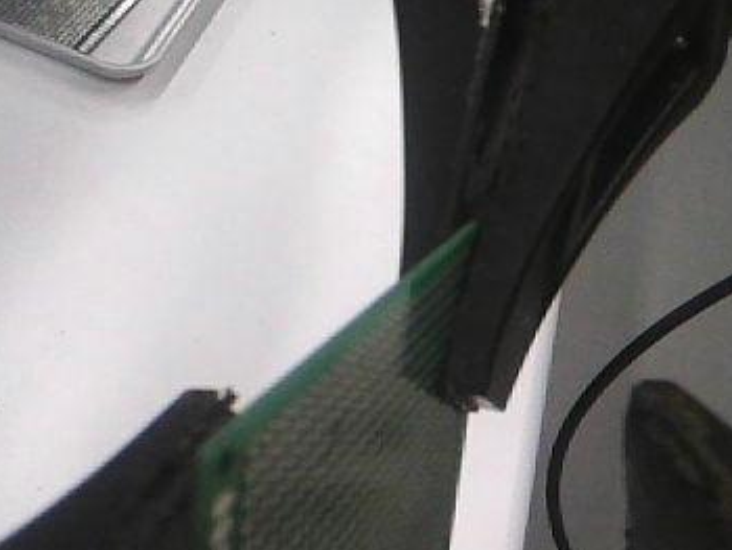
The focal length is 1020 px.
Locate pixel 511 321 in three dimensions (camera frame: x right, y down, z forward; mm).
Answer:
(20, 6, 137)

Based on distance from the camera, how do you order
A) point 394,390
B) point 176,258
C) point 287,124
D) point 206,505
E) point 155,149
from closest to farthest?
point 206,505, point 394,390, point 176,258, point 155,149, point 287,124

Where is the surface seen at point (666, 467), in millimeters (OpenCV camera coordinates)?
(31, 20, 105)

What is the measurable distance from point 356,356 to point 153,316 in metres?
0.249

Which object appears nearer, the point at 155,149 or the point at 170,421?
the point at 170,421

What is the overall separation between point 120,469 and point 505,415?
27.6cm

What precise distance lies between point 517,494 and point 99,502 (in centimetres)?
26.9

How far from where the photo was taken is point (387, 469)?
129mm

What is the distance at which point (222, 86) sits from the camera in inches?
16.71

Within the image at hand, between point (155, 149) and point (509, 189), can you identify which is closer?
point (509, 189)

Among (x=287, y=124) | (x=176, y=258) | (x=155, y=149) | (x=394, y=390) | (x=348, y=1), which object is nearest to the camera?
(x=394, y=390)

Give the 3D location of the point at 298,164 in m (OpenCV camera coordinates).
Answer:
(-0.027, -0.044, 0.409)

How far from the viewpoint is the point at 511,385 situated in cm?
14.8

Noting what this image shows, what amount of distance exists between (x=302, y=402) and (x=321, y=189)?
0.307 metres

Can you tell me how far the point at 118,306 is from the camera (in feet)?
1.143

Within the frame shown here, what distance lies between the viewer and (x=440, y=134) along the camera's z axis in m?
0.141

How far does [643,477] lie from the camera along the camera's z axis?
4.43 inches

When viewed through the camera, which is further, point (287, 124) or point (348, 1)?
point (348, 1)

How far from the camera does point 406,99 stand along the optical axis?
0.144m

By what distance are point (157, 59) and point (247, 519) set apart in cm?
34.7

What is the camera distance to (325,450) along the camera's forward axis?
0.357 ft

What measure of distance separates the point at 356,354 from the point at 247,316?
25.1cm

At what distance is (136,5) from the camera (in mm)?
437
